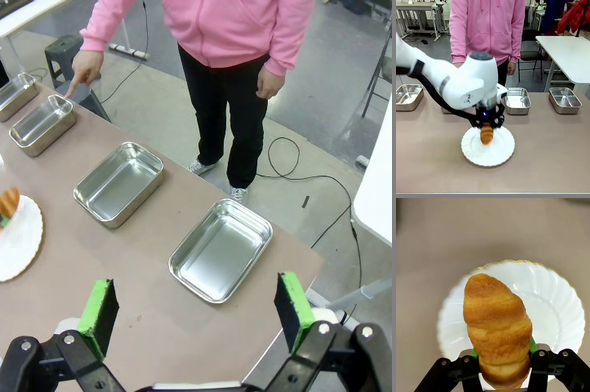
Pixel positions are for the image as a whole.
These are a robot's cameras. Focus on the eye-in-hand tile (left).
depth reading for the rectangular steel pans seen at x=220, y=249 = 57.4 cm
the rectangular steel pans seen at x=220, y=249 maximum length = 19.0 cm
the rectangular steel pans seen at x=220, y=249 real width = 13.2 cm
